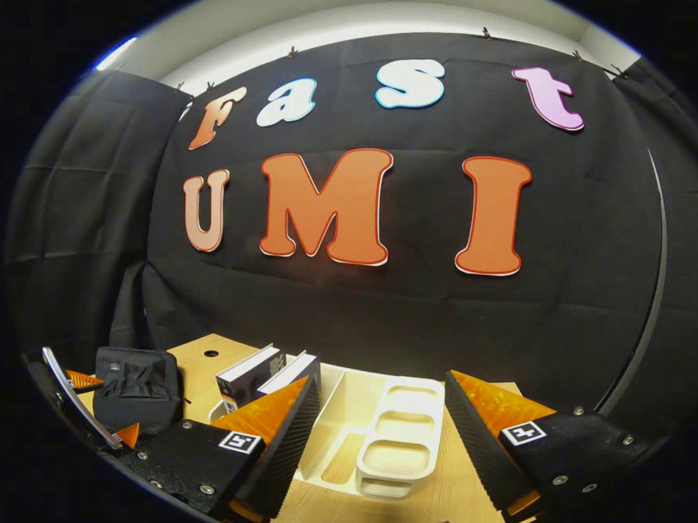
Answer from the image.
<question>Work out how far the bookshelf located at (389, 441) is from the camera's viewpoint. Use a full sentence.</question>
<answer>The z-distance from the camera to the bookshelf located at (389, 441) is 26.0 centimeters.</answer>
<question>Work out how far point (417, 361) is from the camera's viewpoint. Use a full sentence.</question>
<answer>The z-distance from the camera to point (417, 361) is 61.3 centimeters.</answer>
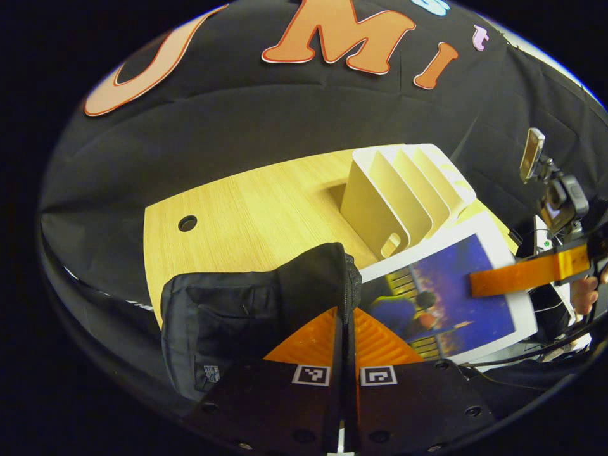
<question>Work out how far point (347, 329) is from the camera's viewpoint. Use a full sentence.</question>
<answer>The z-distance from the camera to point (347, 329) is 10.5 centimeters.</answer>
<question>Work out how far point (368, 364) is from the camera's viewpoint. Use a full sentence.</question>
<answer>The z-distance from the camera to point (368, 364) is 6.9 centimeters.</answer>
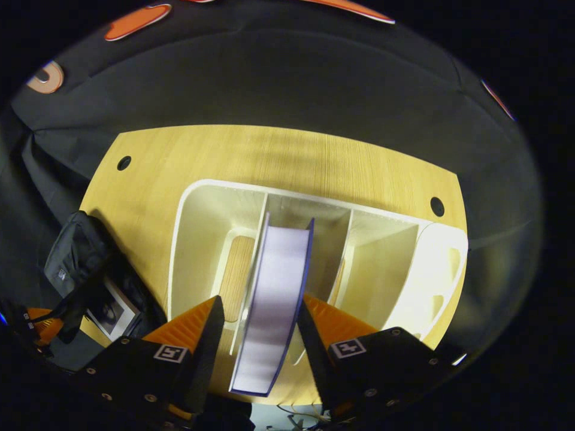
<question>Work out how far the pale wooden table located at (287, 155) is from the camera's viewpoint. Use a full sentence.</question>
<answer>The z-distance from the camera to the pale wooden table located at (287, 155) is 39.0 centimeters.</answer>
<question>Work out how far point (295, 257) is from the camera's viewpoint. Use a full sentence.</question>
<answer>The z-distance from the camera to point (295, 257) is 14.3 centimeters.</answer>
